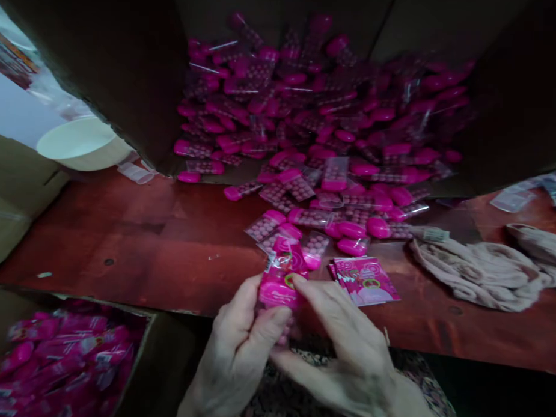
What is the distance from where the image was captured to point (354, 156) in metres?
0.367

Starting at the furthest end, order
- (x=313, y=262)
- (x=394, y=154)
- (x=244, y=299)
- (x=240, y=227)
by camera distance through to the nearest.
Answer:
(x=394, y=154), (x=240, y=227), (x=313, y=262), (x=244, y=299)

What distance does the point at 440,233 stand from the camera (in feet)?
0.984

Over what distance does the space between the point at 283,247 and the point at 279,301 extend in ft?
0.180

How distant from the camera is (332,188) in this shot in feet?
1.060

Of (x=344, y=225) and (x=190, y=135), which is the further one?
(x=190, y=135)

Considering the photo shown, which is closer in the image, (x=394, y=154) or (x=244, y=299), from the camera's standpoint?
(x=244, y=299)

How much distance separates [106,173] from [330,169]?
17.45 inches

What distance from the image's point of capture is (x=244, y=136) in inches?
14.20

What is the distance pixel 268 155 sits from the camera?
0.382 meters

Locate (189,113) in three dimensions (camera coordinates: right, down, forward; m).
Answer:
(-0.166, -0.236, 0.332)

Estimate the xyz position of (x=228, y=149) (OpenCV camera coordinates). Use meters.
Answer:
(-0.096, -0.152, 0.353)

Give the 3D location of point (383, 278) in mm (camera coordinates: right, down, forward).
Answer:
(138, 125, 277)

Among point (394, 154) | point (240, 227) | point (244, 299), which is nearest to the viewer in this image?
point (244, 299)

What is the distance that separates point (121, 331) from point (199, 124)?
0.564m

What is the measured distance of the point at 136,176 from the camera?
0.336 m

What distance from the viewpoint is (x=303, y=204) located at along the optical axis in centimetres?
32.7

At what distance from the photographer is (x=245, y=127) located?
0.374 meters

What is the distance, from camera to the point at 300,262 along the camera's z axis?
0.171 m

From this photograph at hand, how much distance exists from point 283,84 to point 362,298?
458mm

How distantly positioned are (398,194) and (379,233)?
9.3 centimetres

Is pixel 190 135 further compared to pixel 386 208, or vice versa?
pixel 190 135

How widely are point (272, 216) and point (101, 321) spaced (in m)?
0.424
